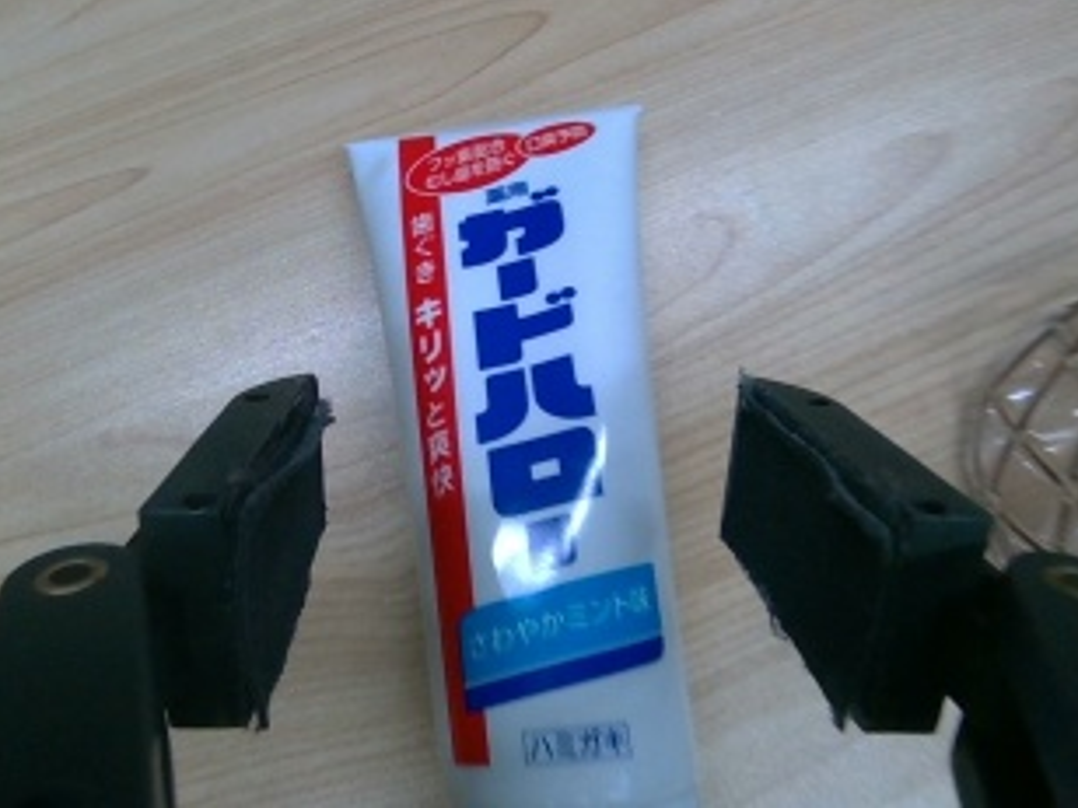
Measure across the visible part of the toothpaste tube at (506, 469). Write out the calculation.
Real span ≈ 4.1 cm
Edges: (407, 478), (655, 457)
Span in pixels = √((655 − 407)² + (478 − 457)²) = 249 px
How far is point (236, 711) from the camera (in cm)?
7.4
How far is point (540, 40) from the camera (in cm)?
17.4
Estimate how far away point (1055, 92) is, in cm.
16.4
